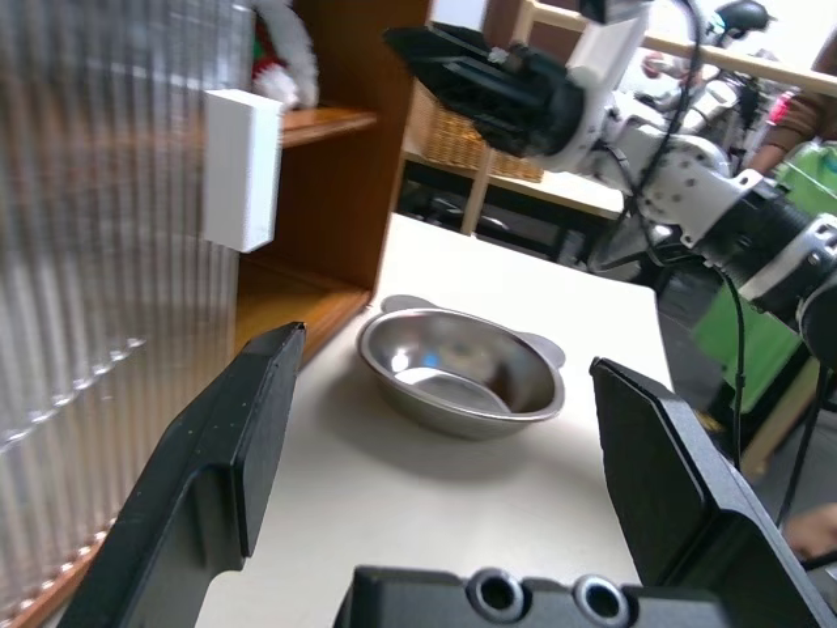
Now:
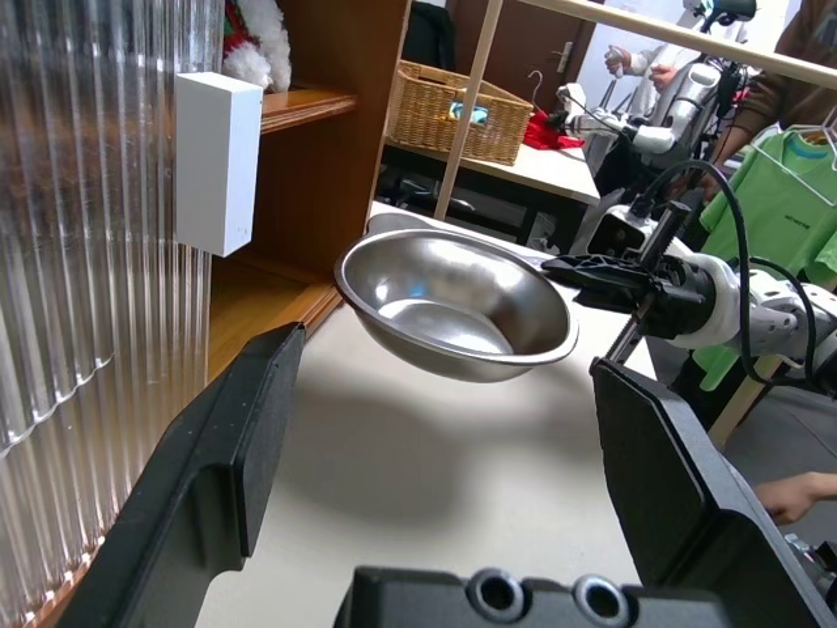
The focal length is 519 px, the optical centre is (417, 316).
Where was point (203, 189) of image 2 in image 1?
[226, 192]
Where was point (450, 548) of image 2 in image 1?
[453, 541]
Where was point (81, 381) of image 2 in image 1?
[118, 357]
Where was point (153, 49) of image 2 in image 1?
[187, 70]
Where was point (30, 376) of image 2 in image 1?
[73, 349]
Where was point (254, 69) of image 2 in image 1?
[282, 89]
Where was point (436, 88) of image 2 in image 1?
hidden
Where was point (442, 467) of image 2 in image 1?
[451, 466]
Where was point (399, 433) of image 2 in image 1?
[411, 432]
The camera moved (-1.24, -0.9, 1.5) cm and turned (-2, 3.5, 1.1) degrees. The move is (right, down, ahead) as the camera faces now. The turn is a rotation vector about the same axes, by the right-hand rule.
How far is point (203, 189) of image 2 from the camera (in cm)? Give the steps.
Match in image 1: (226, 192)
Lens distortion: small
Corrected for the turn = (226, 192) rotated by (2, -3.5, -1.1) degrees = (185, 173)
Disparity in x = 185 - 203 = -18 px
Pixels from centre = 185 - 417 = -232 px
Depth = (focal length * move right - pixels from centre * move ahead) / disparity = (519 * (-1.24) - (-232) * 1.5) / (-18) = (-643.56 - (-348)) / (-18) = -295.56 / (-18) = 16.4 cm
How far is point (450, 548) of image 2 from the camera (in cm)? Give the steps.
Match in image 1: (453, 541)
Lens distortion: small
Corrected for the turn = (453, 541) rotated by (2, -3.5, -1.1) degrees = (425, 519)
Disparity in y = 519 - 548 = -29 px
Pixels from centre = 519 - 316 = 203 px
Depth = (focal length * move down - pixels from centre * move ahead) / disparity = (519 * (-0.9) - 203 * 1.5) / (-29) = (-467.1 - 304.5) / (-29) = -771.6 / (-29) = 26.6 cm
